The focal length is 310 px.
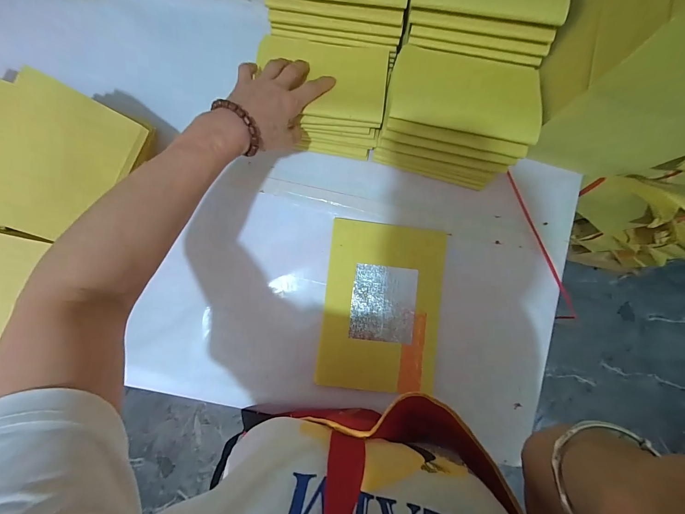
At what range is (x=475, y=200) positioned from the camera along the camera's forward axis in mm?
444

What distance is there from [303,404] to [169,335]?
208mm

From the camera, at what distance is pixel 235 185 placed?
0.44 meters

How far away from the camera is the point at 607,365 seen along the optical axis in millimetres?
1383

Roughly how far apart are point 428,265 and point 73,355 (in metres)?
0.38

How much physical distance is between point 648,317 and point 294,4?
1.90 metres

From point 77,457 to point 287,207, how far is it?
341 mm

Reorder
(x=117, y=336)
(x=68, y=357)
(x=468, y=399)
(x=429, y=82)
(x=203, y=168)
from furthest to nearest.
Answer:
(x=468, y=399) > (x=429, y=82) > (x=203, y=168) > (x=117, y=336) > (x=68, y=357)

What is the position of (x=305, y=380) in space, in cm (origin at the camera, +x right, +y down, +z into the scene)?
(-5.3, 17.5, 43.9)

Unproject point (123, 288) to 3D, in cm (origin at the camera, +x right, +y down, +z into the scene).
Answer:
(-16.4, 2.3, 23.2)

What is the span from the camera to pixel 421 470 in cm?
21.0

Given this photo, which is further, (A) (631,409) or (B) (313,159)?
(A) (631,409)

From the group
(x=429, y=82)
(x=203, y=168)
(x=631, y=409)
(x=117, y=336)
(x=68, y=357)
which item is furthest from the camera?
(x=631, y=409)

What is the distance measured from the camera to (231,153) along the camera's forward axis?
29.6 centimetres

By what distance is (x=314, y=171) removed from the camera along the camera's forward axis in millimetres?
448

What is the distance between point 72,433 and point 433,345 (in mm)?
384

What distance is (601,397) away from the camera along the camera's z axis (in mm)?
1373

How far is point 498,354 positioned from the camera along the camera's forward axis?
447 millimetres

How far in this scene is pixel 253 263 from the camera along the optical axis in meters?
0.44

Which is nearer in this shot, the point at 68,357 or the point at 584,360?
the point at 68,357

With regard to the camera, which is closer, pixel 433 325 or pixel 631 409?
pixel 433 325

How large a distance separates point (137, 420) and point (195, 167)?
142.6cm

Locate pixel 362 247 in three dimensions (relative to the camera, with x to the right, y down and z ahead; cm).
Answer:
(2.8, -1.3, 43.6)
